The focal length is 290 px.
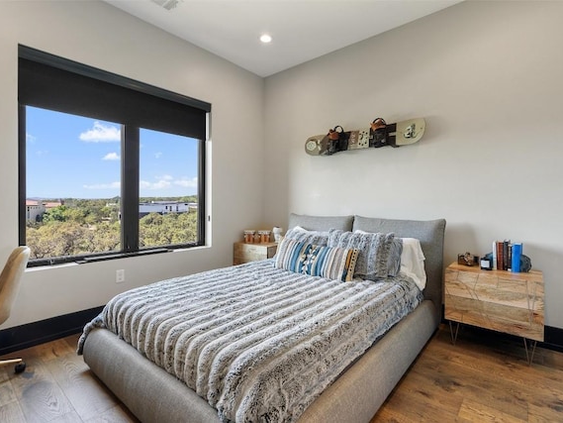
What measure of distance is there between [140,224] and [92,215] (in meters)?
0.44

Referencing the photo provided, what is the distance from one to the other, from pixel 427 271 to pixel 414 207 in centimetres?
66

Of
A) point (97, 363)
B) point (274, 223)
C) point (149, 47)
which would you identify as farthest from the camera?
point (274, 223)

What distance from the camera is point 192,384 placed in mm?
1310

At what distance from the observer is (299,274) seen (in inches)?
98.0

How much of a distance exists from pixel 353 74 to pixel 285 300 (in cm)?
269

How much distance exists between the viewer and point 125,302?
6.13 feet

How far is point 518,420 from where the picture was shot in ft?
4.94

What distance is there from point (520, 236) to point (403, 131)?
1.36 metres

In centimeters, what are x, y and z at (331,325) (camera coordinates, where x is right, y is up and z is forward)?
(27, -60, 152)

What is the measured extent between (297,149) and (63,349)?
3.10 metres

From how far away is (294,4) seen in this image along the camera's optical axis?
2.64 metres

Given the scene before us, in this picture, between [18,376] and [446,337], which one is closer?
[18,376]

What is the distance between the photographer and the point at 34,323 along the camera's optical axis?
2390mm

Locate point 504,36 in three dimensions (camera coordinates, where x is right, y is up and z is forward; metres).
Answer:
(1.88, 1.47, 2.39)

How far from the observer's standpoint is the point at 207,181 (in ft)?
11.9

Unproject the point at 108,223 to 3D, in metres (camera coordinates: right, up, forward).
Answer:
(-1.72, -0.12, 2.93)

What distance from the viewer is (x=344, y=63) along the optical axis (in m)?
3.36

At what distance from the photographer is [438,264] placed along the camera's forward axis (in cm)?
254

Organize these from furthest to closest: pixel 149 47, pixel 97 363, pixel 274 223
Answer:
pixel 274 223, pixel 149 47, pixel 97 363

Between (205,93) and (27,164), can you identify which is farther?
(205,93)

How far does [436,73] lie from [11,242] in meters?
3.90

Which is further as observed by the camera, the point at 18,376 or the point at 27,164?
the point at 27,164
